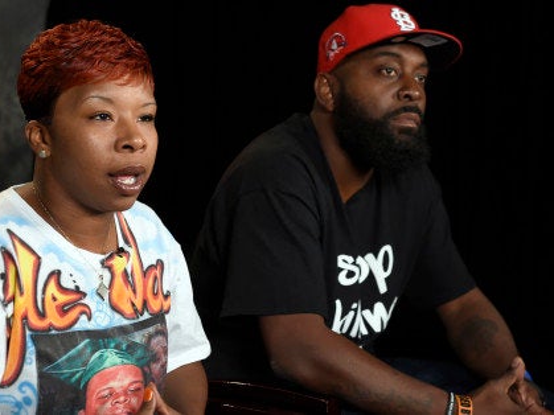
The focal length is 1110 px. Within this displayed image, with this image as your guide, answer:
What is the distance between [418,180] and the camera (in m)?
2.93

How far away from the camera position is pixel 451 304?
3024 mm

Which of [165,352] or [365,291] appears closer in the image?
[165,352]

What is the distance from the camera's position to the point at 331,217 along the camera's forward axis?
2.64 meters

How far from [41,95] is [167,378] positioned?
0.57m

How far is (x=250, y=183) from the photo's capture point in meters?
2.54

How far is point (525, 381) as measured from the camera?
105 inches

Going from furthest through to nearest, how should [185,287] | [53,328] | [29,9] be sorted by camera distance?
[29,9]
[185,287]
[53,328]

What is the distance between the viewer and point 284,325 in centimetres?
243

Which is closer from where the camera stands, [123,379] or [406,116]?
[123,379]

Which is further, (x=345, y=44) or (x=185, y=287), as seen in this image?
(x=345, y=44)

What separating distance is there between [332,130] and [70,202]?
1181 mm

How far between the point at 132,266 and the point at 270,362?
2.42ft

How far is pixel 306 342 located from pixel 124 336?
0.78 metres

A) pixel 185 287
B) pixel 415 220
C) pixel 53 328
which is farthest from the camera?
pixel 415 220

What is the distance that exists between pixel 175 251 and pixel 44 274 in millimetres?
332

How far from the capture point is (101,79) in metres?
1.64

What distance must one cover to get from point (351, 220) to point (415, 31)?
1.60ft

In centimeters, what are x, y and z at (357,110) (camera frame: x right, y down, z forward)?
(20, -24, 277)

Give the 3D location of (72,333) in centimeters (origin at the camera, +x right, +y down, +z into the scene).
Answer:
(-30, 19, 163)

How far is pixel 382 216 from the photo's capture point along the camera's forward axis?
277 cm

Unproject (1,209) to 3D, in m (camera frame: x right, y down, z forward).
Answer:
(-0.41, 0.00, 1.65)

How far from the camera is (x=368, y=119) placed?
2.75 meters
